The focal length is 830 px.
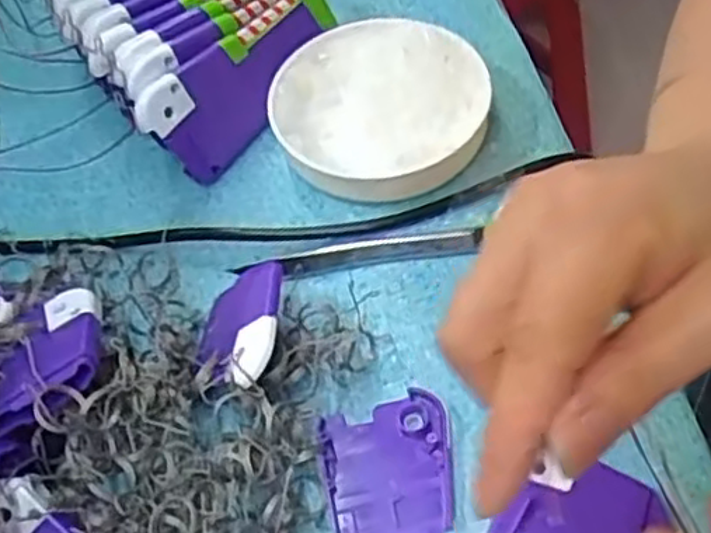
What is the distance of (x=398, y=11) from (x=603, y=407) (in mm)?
339

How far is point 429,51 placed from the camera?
1.363 ft

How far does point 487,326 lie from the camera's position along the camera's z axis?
8.36 inches

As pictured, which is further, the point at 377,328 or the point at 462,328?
the point at 377,328

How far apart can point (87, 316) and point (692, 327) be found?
23.4 cm

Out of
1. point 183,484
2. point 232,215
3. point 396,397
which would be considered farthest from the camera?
point 232,215

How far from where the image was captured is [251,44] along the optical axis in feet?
1.395

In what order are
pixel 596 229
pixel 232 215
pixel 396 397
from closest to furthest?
pixel 596 229, pixel 396 397, pixel 232 215

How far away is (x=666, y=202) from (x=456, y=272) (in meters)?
0.176

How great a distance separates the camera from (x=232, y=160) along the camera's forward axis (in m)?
0.427

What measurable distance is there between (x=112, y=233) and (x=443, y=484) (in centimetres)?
20.9

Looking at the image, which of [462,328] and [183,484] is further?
[183,484]

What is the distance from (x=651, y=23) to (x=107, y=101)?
1.349 m

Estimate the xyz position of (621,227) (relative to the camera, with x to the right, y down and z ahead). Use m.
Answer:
(0.065, -0.009, 0.199)

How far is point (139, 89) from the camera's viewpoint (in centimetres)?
40.2

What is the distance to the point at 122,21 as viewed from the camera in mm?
422

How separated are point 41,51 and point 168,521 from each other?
0.275 m

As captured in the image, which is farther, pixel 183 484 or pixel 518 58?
pixel 518 58

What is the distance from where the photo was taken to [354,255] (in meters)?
0.385

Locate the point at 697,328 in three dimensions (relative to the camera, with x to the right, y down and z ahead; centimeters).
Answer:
(8.6, 1.6, 20.2)

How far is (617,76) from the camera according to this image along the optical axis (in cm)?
153.0

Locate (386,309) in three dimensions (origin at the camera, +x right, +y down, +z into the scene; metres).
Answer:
(0.014, 0.019, 0.372)

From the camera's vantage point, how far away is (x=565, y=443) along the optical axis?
195mm
